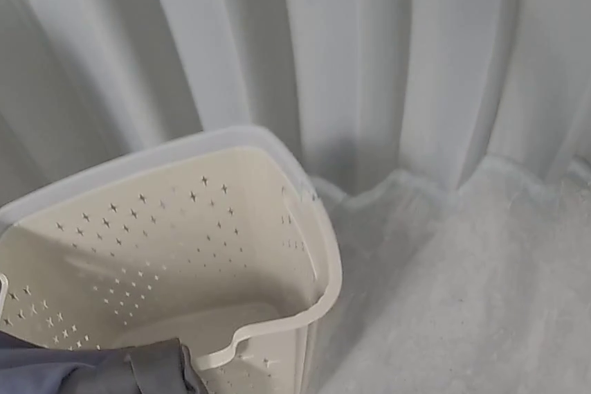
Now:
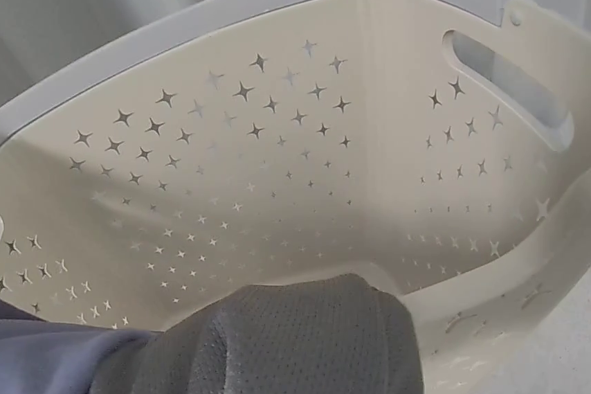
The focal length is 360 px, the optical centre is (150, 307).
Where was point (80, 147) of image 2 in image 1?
[58, 231]
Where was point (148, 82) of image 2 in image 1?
[102, 198]
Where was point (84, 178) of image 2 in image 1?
[61, 248]
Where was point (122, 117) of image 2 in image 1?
[85, 216]
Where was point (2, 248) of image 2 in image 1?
[7, 298]
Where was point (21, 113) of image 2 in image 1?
[20, 210]
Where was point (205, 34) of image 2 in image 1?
[137, 172]
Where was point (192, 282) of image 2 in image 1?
[136, 311]
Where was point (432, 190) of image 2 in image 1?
[287, 270]
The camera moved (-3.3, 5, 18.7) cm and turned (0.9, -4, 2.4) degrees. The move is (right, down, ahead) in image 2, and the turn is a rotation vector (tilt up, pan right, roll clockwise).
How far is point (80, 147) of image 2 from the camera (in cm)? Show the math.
In image 1: (58, 231)
Lens distortion: too large to triangulate
Estimated depth ≈ 29.8 cm
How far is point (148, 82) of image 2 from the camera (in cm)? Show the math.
In image 1: (102, 198)
Lens distortion: too large to triangulate
Estimated depth ≈ 25.5 cm
